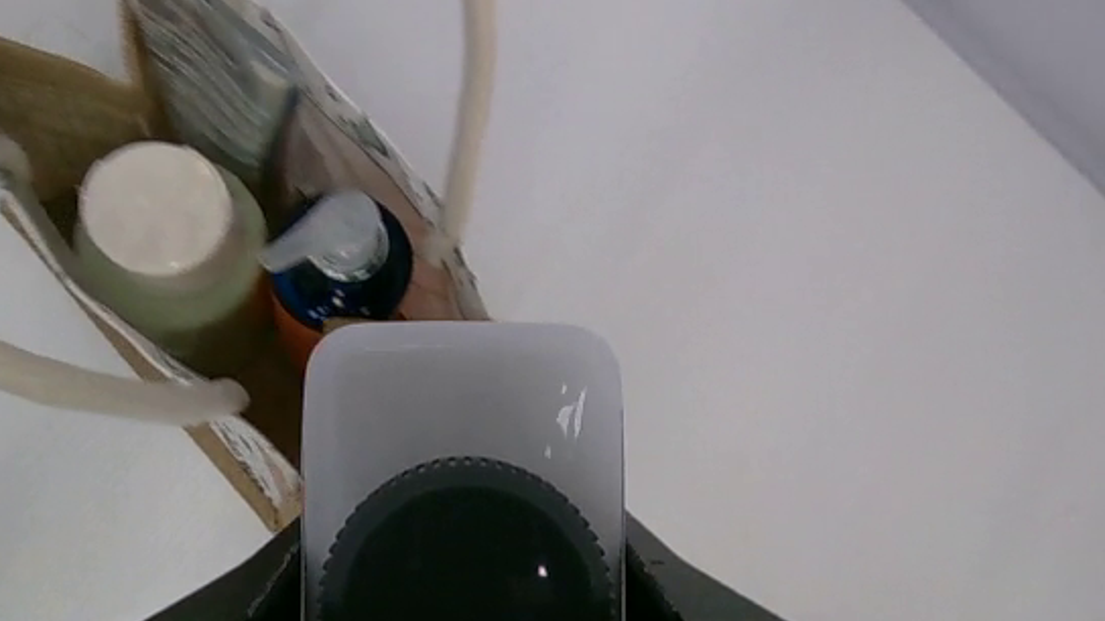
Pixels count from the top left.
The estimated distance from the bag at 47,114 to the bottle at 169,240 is 8.0cm.
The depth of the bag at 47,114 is 29.3cm.
